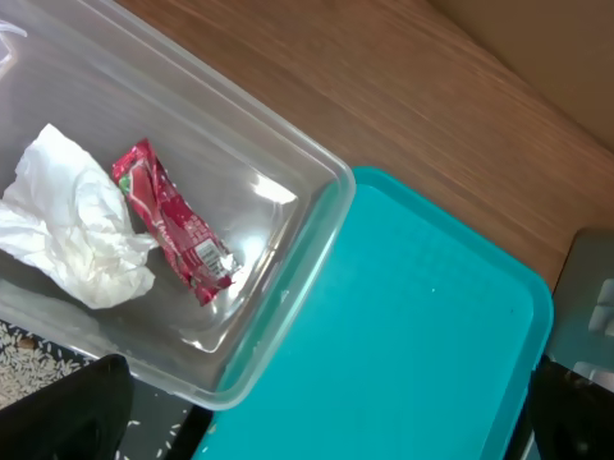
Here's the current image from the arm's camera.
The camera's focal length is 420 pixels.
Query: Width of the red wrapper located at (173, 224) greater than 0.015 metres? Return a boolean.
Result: true
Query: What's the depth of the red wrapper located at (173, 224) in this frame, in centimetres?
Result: It's roughly 32.0 centimetres from the lens.
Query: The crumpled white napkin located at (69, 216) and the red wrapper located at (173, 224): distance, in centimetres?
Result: ~6.9 centimetres
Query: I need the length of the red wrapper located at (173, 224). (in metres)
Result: I'd say 0.130 metres.
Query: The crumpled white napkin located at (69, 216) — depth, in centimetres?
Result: Roughly 29.2 centimetres from the viewpoint.
